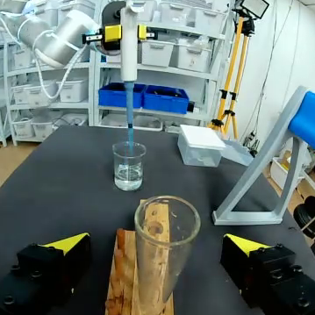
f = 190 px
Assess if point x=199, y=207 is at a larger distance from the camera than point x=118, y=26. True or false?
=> true
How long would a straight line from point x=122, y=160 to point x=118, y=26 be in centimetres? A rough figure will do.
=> ~23 centimeters
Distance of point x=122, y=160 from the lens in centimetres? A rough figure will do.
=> Maybe 33 centimeters.
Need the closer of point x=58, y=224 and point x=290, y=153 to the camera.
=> Point x=58, y=224 is nearer.
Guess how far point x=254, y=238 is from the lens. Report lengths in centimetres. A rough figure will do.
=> Depth: 29 centimeters.
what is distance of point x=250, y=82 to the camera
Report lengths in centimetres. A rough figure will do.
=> The depth is 204 centimeters.
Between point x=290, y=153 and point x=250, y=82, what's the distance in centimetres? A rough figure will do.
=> 101 centimeters or so.
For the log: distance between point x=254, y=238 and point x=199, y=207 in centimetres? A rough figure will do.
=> 13 centimeters or so.
